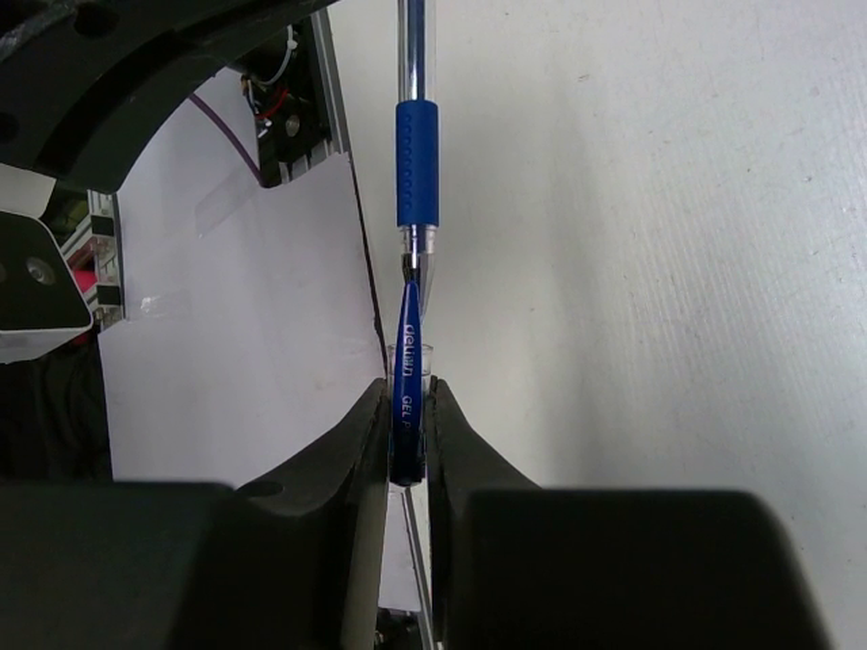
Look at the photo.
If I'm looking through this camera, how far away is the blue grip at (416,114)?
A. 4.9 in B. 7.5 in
A.
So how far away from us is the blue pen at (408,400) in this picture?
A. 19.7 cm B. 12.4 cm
B.
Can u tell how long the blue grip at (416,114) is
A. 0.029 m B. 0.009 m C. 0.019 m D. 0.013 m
A.
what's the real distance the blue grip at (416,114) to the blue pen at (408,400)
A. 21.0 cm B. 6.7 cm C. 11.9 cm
B.
